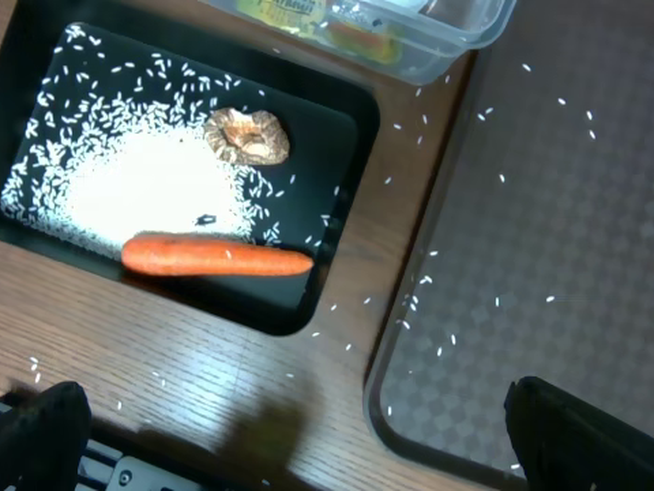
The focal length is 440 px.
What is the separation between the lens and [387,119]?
35.3cm

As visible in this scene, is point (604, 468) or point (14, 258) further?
point (14, 258)

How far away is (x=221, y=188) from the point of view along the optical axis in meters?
0.34

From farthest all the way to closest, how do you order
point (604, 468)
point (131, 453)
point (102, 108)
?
1. point (102, 108)
2. point (131, 453)
3. point (604, 468)

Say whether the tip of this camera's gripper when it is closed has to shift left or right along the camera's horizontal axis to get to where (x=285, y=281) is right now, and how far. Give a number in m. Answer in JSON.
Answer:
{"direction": "left", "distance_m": 0.026}

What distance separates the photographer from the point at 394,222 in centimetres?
35.1

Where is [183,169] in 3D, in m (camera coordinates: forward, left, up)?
(0.339, 0.113, 0.059)

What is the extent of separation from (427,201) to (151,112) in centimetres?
22.7

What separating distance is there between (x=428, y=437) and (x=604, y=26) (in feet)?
1.16

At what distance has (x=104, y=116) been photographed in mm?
336

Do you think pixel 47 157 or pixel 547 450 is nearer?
pixel 547 450

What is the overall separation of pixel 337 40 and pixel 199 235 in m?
0.18

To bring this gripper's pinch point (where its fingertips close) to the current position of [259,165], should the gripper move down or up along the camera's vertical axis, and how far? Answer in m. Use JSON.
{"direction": "up", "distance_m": 0.096}

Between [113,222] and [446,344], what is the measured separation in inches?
10.84

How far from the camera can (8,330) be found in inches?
12.90

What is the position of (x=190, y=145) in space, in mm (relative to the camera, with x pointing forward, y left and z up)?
(340, 108, 78)

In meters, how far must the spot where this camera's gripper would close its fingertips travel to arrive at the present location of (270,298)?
0.25

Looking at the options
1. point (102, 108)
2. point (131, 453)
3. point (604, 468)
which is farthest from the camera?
point (102, 108)

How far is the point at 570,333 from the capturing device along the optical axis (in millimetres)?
357

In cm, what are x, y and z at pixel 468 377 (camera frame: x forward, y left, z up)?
(35.0, -10.9, -10.2)

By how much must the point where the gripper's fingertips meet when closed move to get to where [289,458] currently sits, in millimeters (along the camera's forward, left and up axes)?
(244, 22, -131)

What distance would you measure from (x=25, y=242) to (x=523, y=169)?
394mm

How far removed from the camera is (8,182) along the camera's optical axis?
33.0 centimetres

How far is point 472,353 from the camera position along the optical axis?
13.81 inches

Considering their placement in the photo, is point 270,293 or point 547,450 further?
point 270,293

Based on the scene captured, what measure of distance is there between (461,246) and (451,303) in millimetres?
45

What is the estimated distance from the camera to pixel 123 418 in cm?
33.1
